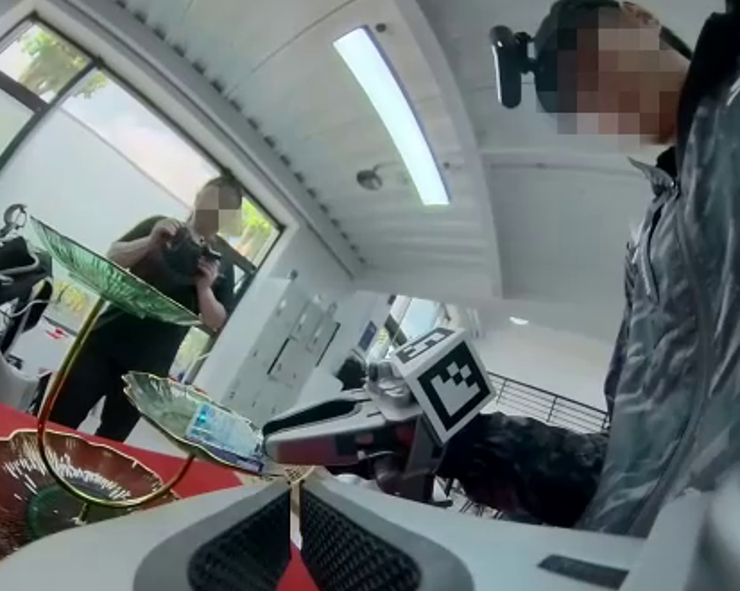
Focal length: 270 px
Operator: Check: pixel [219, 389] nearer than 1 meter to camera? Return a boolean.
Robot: False
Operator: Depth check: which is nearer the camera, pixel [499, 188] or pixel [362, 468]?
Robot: pixel [362, 468]
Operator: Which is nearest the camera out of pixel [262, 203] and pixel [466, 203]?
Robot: pixel [466, 203]
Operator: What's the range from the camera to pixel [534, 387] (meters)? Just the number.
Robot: 5.5
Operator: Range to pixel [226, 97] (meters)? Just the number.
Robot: 2.0
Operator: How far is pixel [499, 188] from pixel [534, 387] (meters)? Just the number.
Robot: 5.1
